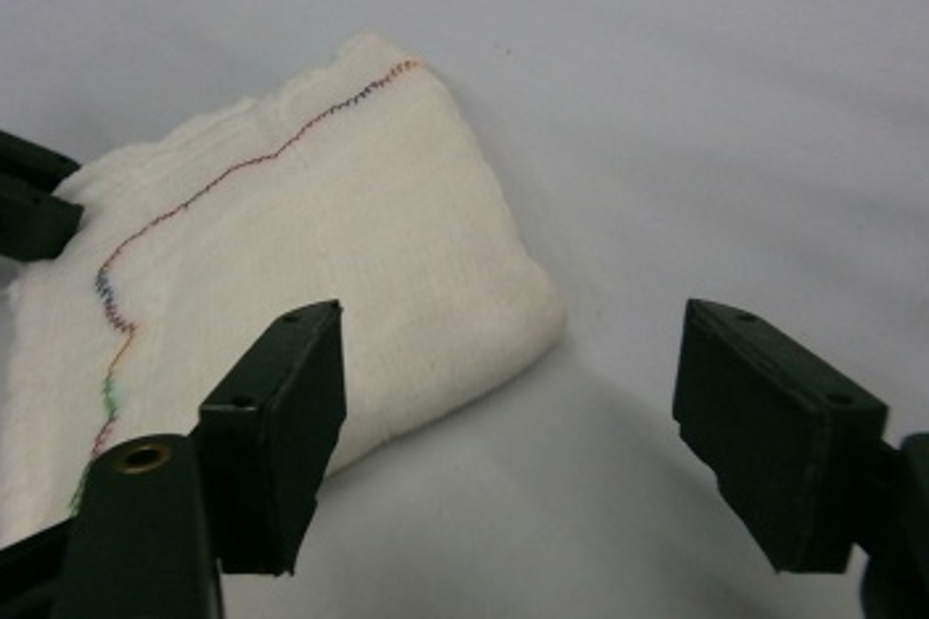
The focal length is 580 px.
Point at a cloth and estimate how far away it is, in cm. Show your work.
Position in the image: (316, 197)
Endpoints: (6, 413), (497, 182)
Apparent size = √((497 − 6)² + (413 − 182)²) = 543 px
Actual size ≈ 15.0 cm
Depth = focal length × actual size / apparent size = 580 × 15.0 / 543 = 16.0 cm
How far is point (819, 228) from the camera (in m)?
0.146
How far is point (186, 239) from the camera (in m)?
0.168
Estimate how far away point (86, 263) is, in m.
0.175
